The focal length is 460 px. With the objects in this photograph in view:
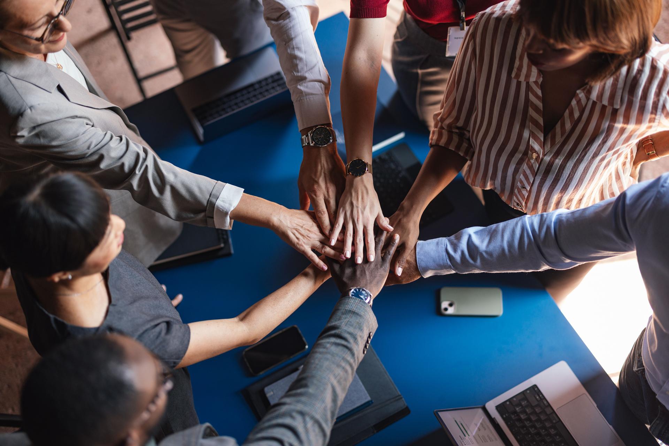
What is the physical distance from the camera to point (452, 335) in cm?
148

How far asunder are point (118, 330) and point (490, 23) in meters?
1.18

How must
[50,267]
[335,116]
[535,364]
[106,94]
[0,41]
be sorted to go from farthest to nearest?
[106,94], [335,116], [535,364], [0,41], [50,267]

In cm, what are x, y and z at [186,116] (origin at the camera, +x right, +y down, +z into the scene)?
(-63, -45, 196)

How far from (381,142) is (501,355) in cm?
89

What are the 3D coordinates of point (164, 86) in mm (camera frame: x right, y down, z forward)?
(-1266, -1019, 3447)

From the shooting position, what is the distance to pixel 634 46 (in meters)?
0.97

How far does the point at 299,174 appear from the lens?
5.46ft

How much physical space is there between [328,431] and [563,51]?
98cm

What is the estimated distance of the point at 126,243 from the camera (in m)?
1.57

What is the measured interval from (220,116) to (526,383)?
1.45 metres

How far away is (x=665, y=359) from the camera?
1138 millimetres

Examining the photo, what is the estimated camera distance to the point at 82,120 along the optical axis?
1.27 meters

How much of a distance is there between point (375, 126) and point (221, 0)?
1.05 meters

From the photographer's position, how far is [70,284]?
0.99 metres

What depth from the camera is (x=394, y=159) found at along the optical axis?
1.72m

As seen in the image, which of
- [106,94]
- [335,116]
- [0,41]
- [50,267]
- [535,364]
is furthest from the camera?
[106,94]

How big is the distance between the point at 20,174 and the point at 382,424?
138 cm

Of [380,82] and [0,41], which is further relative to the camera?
[380,82]

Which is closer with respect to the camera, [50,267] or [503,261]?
[50,267]

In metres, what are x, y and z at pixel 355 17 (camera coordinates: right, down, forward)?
(0.07, -0.70, 1.57)

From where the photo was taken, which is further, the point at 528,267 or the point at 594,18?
the point at 528,267

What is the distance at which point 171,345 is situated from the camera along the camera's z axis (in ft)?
3.62
